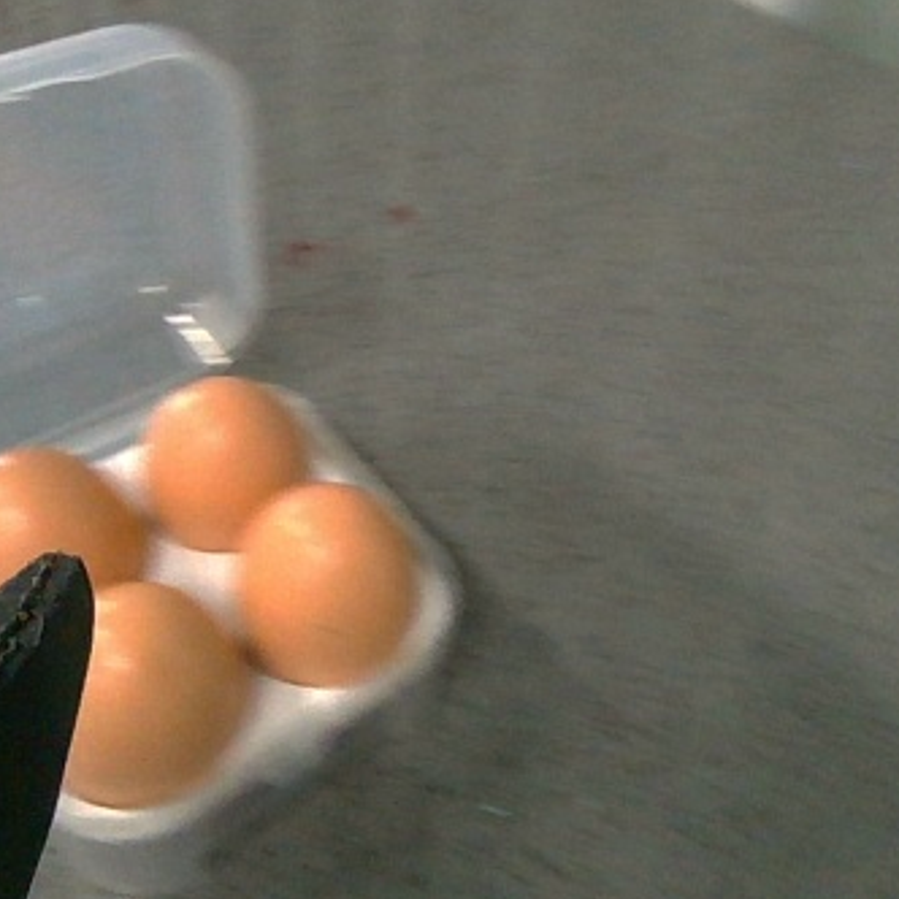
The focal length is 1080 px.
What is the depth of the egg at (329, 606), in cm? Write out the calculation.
Real span ≈ 4.3 cm
Edges: (329, 483), (329, 686)
Apparent span = 686 - 483 = 203 px
Depth = focal length × real span / apparent span = 1080 × 4.3 / 203 = 22.9 cm
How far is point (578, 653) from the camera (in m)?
0.279
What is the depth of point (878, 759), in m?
0.257
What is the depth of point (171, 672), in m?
0.207
